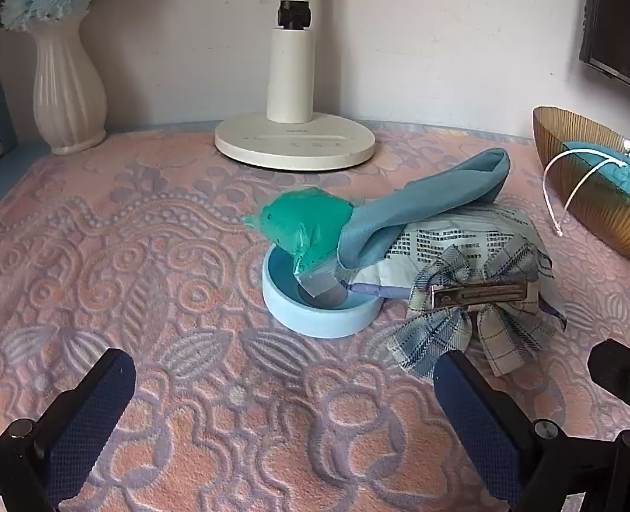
### Quick one: depth of point (x=516, y=444) in inches? Number only.
2.5

### How far from point (x=115, y=506) is point (x=580, y=250) in inches? Number only.
14.0

### How far is point (x=109, y=328) from me, looking through this camera in inches? Number only.
6.3

### How far away does point (x=479, y=500) sit from the point where this was shot in inches? Number only.
4.5

### How far away from the viewer does point (x=340, y=182) sit in inches? Number only.
11.4

### How far off is point (x=580, y=250) from whoever took this picture in inches? Number only.
9.8

### What's the depth of point (x=115, y=506) in this frame in inches? Number only.
3.8

